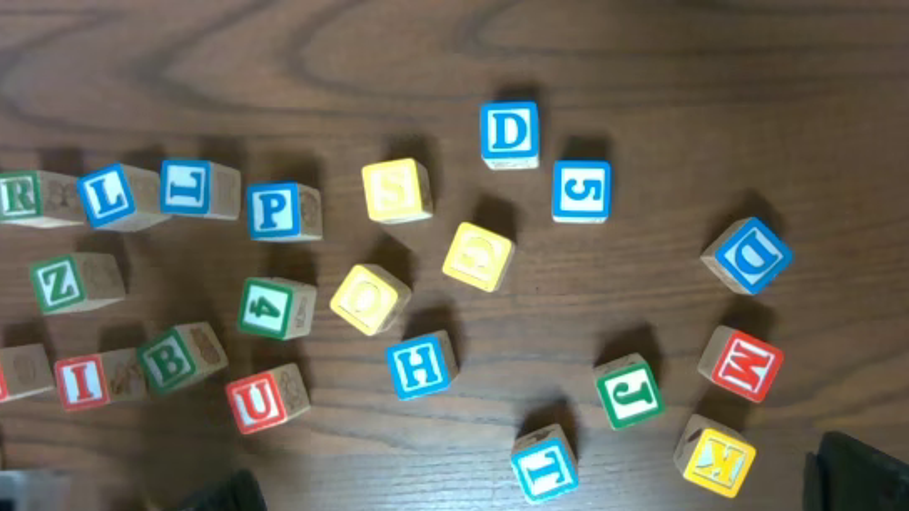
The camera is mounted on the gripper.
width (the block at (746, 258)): 35 mm
